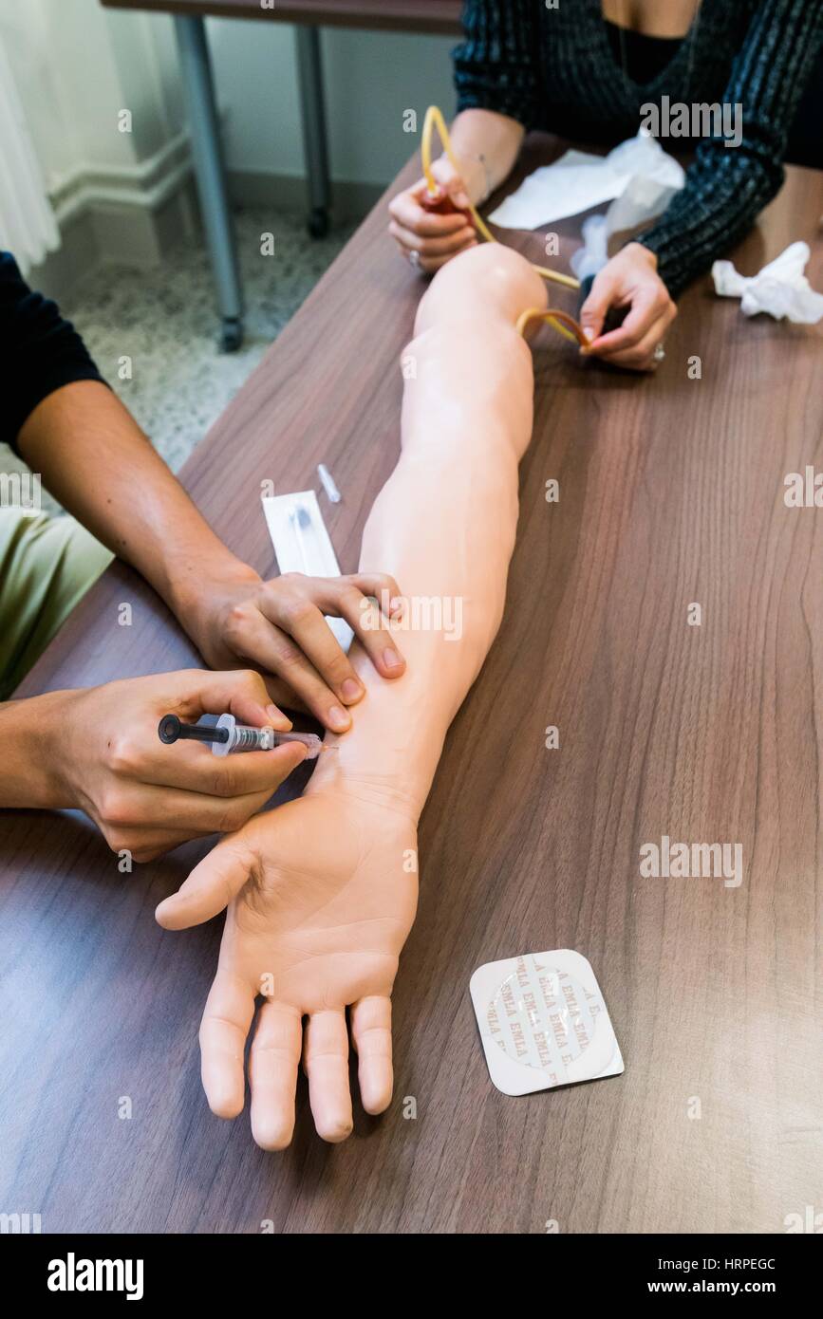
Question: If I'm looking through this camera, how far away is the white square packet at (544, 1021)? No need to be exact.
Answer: approx. 65 centimetres

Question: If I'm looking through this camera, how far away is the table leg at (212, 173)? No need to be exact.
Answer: approx. 180 centimetres

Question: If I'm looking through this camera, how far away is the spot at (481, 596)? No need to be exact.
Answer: approx. 80 centimetres

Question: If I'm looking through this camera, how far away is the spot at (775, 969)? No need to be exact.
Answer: approx. 67 centimetres

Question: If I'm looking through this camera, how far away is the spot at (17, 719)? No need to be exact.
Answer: approx. 73 centimetres

